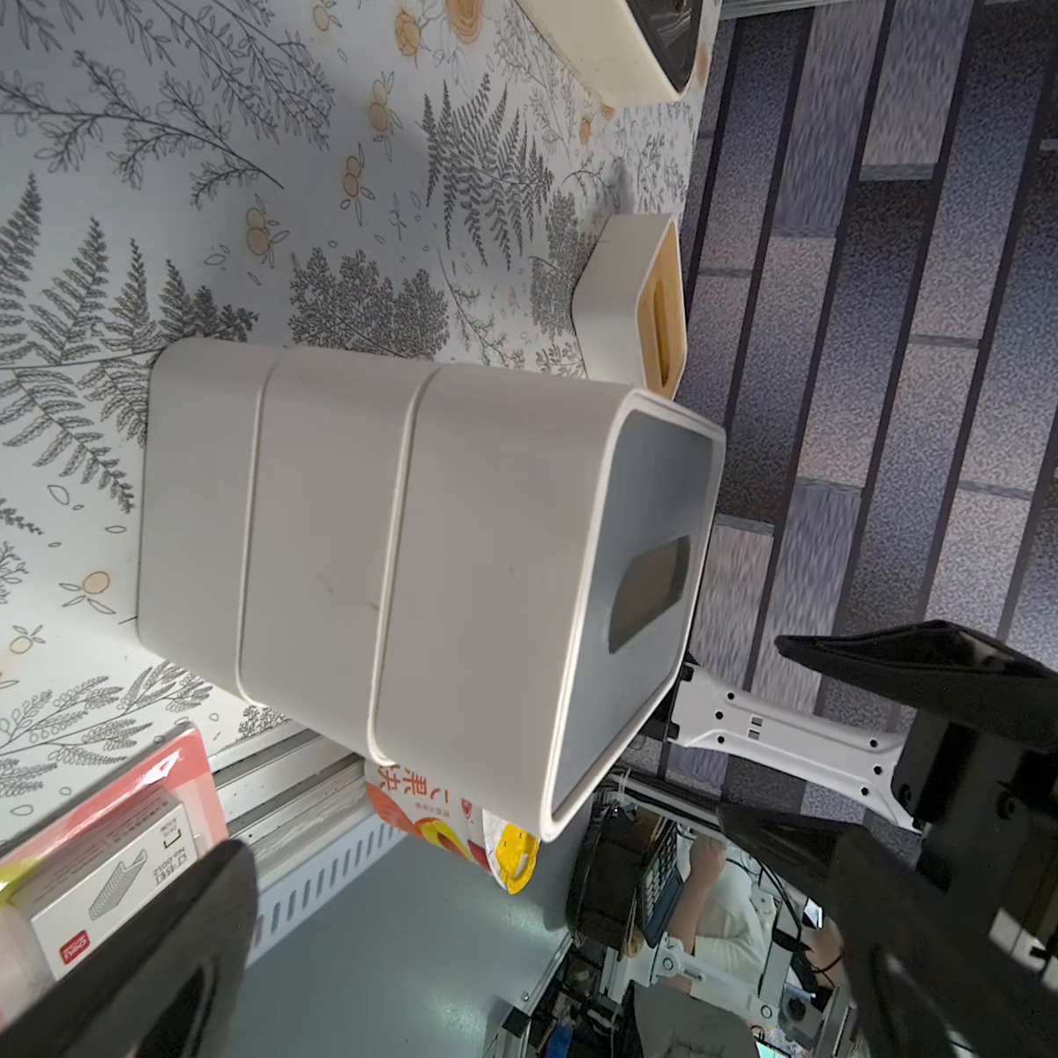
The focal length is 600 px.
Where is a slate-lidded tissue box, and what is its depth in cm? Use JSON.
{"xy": [425, 538], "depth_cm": 16.7}
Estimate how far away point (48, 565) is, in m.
0.201
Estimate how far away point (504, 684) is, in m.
0.159
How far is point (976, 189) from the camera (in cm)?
68.4
